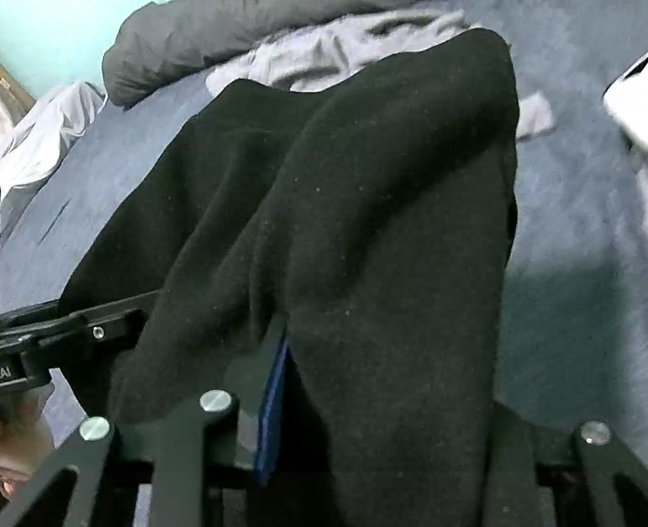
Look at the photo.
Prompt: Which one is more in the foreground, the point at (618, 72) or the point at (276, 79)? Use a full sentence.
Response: In the depth comparison of the point at (618, 72) and the point at (276, 79), the closer one is the point at (618, 72).

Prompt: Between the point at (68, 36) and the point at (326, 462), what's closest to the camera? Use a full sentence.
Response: When the point at (68, 36) and the point at (326, 462) are compared by distance to the camera, the closer is the point at (326, 462).

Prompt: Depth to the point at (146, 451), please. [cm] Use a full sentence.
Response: Seen from the camera, the point at (146, 451) lies at a depth of 6.7 centimetres.

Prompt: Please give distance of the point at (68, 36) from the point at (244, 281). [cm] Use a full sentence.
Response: Measured point to point, the point at (68, 36) and the point at (244, 281) are 190.2 centimetres apart.

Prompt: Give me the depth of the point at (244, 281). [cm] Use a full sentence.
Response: From the viewpoint of this photo, the point at (244, 281) is 12.9 centimetres away.

